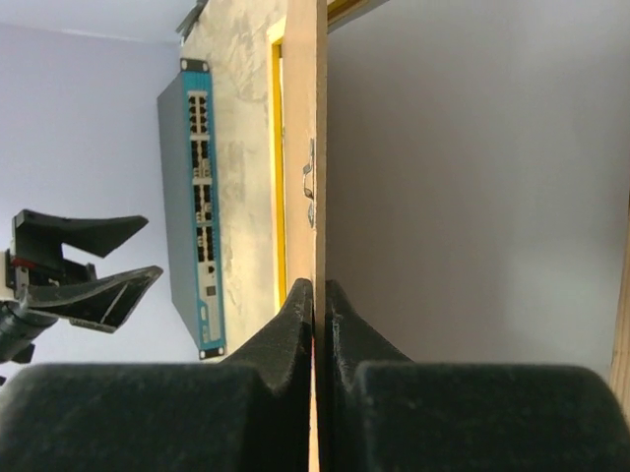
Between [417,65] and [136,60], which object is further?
[136,60]

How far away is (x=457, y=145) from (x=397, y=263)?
0.088 metres

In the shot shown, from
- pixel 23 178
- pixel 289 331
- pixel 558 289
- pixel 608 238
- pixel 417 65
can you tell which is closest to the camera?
pixel 289 331

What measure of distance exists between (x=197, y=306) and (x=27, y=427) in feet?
2.288

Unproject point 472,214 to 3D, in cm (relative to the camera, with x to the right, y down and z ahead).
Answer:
(8.0, -1.1, 21.7)

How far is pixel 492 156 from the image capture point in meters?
0.202

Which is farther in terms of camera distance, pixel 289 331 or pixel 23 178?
pixel 23 178

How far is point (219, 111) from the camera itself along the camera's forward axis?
0.627 meters

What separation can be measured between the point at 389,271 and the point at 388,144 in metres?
0.084

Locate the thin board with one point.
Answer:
[305, 117]

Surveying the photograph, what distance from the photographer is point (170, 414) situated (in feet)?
0.104

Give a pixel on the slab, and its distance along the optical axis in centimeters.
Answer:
(489, 187), 20.5 centimeters

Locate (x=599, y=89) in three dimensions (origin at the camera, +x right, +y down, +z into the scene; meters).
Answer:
(0.106, -0.055, 0.156)

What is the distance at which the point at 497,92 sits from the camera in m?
0.197

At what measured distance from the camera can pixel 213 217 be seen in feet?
2.244

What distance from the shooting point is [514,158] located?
19.2 cm

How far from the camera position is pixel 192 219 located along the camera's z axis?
676mm

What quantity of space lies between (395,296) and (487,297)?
7.8cm

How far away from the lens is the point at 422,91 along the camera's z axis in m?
0.242
